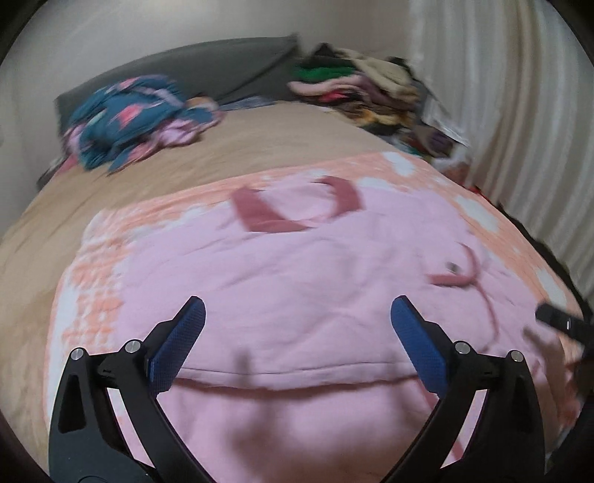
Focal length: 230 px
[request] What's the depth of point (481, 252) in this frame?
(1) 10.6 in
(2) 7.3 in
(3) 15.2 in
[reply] 1
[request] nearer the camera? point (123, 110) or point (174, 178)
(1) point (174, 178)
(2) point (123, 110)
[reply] 1
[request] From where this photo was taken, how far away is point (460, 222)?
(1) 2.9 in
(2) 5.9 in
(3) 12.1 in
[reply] 3
